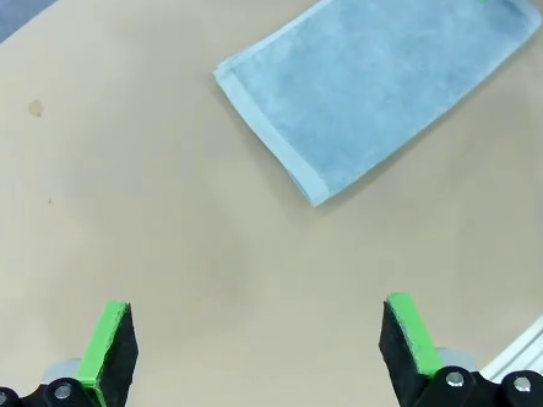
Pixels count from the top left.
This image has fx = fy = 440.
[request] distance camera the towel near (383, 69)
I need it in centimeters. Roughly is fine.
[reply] 43
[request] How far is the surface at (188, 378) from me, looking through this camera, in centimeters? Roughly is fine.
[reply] 41
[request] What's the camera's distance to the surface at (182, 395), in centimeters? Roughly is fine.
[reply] 41
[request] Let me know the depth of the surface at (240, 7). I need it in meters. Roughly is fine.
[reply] 0.43
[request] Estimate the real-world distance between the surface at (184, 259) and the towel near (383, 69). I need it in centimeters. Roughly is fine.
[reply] 27
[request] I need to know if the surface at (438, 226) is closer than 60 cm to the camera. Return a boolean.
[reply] True
